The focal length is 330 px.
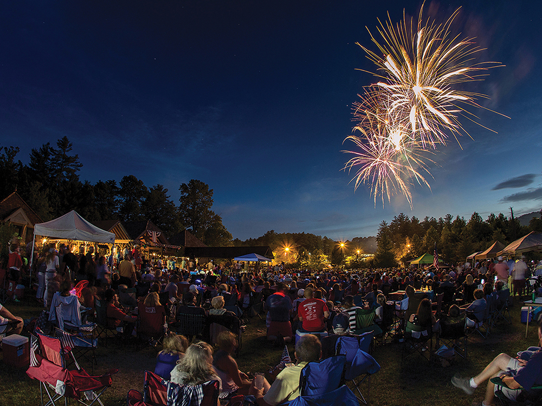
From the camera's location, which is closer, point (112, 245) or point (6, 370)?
point (6, 370)

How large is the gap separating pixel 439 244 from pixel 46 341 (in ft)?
175

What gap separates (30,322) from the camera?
6121 millimetres

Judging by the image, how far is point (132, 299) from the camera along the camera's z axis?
8.01 metres

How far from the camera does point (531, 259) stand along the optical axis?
108 feet

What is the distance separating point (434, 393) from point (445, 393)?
0.13m

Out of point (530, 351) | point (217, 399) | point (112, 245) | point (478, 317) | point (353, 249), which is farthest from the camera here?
point (353, 249)

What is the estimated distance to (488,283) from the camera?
40.5 feet

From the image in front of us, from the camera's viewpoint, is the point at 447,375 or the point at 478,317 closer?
the point at 447,375

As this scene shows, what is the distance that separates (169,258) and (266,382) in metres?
25.3

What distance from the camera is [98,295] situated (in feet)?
25.6

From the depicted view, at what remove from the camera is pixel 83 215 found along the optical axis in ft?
149

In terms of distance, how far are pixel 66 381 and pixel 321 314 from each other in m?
4.01

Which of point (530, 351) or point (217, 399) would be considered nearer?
point (217, 399)

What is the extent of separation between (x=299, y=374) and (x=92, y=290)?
5604 mm

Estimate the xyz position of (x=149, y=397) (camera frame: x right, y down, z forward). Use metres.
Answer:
(-1.03, 1.64, 2.76)

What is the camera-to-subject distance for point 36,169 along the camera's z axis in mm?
48594

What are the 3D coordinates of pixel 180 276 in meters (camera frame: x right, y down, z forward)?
(-3.63, 2.95, 13.11)

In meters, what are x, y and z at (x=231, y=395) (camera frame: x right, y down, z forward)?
(-0.39, 1.86, 3.20)

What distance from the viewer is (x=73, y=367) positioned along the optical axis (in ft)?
16.6

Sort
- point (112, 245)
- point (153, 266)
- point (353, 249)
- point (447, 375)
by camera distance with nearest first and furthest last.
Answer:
point (447, 375) < point (153, 266) < point (112, 245) < point (353, 249)

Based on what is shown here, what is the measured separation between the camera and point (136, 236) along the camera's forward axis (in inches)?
1398

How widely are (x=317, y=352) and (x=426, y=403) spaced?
239 centimetres
